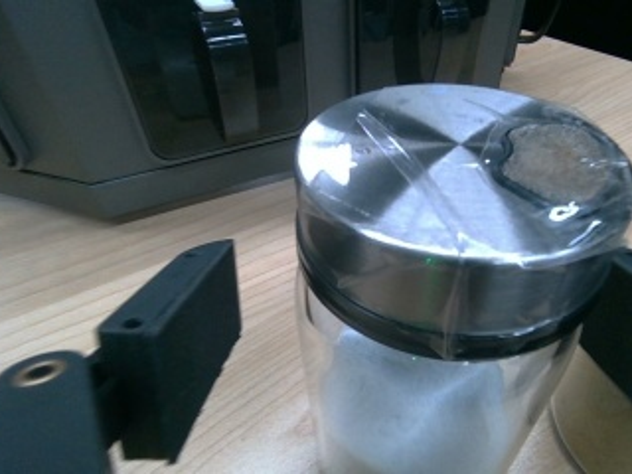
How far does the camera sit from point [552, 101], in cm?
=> 31.8 cm
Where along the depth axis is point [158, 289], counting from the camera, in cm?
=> 7.8 cm
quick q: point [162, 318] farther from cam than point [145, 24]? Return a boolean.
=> False
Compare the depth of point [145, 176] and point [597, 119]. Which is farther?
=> Point [597, 119]
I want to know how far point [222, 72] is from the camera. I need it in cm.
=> 16.7 cm
